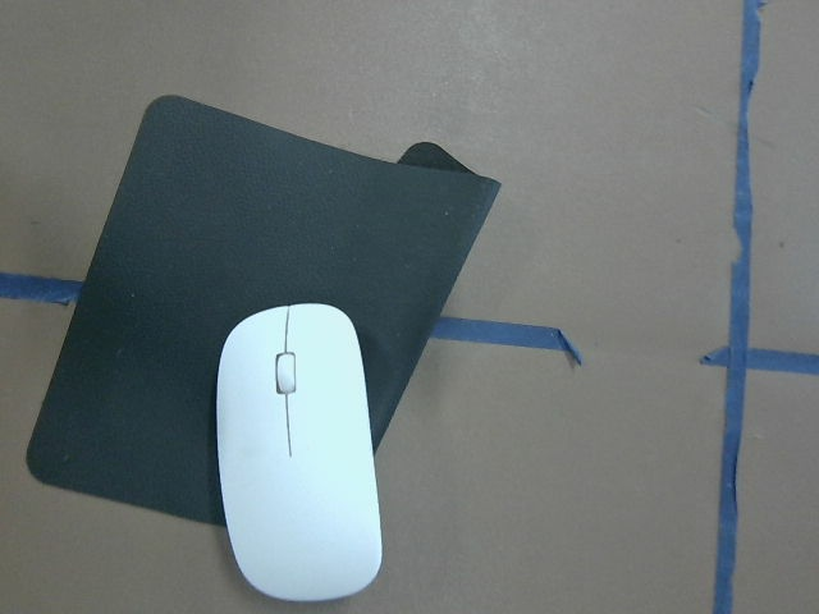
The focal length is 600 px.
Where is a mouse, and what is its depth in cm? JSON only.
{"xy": [294, 440], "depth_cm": 22.5}
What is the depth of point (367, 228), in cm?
25.2
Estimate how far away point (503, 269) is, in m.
0.263
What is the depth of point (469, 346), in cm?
25.8
